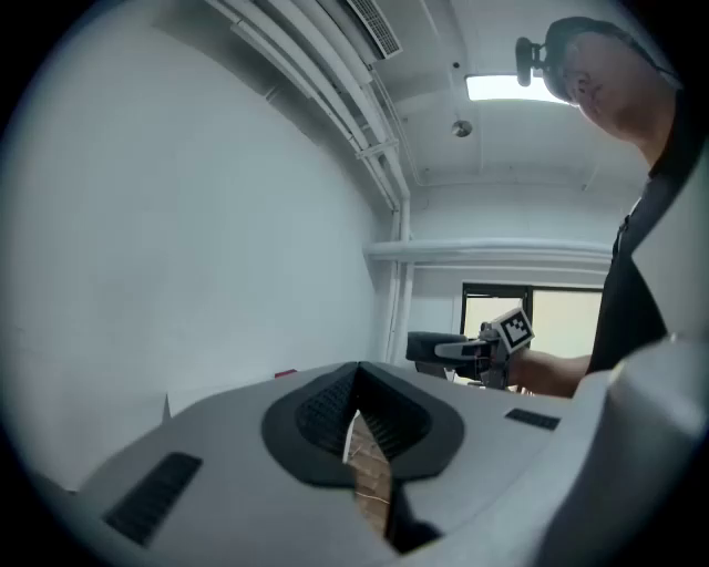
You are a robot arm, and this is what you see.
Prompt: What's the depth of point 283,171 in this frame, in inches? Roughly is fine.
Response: Looks like 38 in.

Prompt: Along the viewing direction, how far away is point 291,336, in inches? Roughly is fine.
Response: It's 44 in away.

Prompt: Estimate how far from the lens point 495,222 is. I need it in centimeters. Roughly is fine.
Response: The camera is 155 cm from point 495,222.

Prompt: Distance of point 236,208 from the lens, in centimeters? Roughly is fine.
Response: That's 75 cm.

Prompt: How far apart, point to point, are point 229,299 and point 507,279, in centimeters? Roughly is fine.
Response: 261 cm

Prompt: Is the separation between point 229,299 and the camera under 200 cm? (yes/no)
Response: yes

